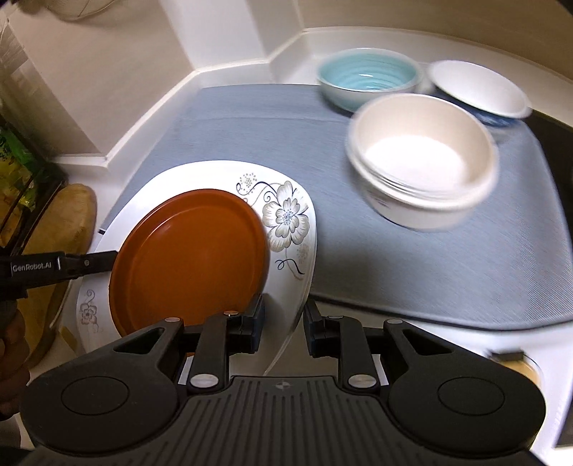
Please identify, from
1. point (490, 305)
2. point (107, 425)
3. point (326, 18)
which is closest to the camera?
point (107, 425)

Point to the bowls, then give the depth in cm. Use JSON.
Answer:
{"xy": [423, 157], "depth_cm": 22.2}

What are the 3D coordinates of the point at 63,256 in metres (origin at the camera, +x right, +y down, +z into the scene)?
(-0.199, 0.014, 0.184)

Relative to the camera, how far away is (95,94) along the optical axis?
0.254m

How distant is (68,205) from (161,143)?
8.57 inches

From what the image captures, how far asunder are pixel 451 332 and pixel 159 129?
439 millimetres

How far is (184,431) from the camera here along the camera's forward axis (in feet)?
0.132

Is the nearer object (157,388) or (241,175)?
(157,388)

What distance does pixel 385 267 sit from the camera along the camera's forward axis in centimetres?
18.8

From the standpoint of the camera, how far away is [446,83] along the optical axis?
21.5 centimetres

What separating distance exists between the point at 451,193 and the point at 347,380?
148 mm

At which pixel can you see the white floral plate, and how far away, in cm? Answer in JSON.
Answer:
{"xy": [286, 222], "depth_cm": 16.3}

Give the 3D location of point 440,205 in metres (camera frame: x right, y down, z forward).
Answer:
(0.105, -0.023, 0.154)

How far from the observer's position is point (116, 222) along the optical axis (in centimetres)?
20.7

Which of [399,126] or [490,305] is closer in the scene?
[490,305]

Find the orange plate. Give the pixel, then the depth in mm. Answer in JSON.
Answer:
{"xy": [190, 257], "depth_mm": 172}

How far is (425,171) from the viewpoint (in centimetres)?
21.7

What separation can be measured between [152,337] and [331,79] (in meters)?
0.323

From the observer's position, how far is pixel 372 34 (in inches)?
12.99

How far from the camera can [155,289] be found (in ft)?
0.556
